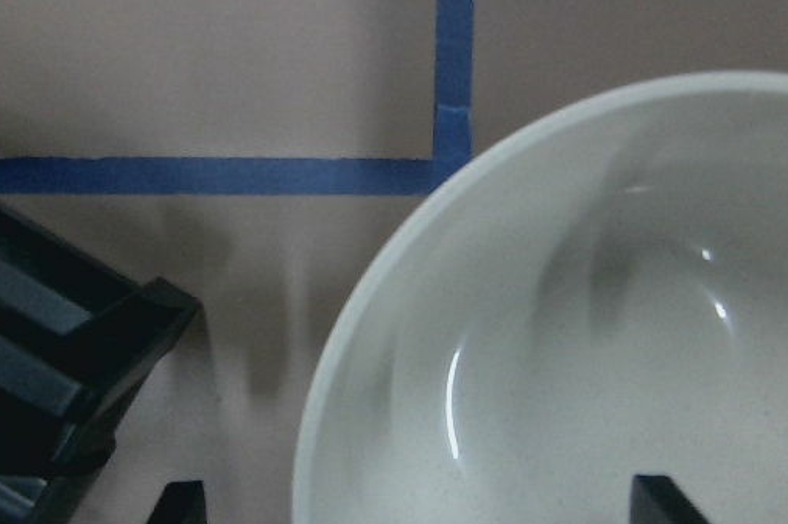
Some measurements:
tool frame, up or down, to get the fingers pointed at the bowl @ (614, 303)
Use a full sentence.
In the gripper frame, the vertical direction toward the bowl @ (614, 303) is up.
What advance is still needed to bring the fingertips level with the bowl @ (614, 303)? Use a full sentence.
The forward offset of the bowl @ (614, 303) from the gripper's fingertips along the gripper's axis is 3.2 cm.
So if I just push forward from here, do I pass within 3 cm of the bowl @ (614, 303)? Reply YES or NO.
NO
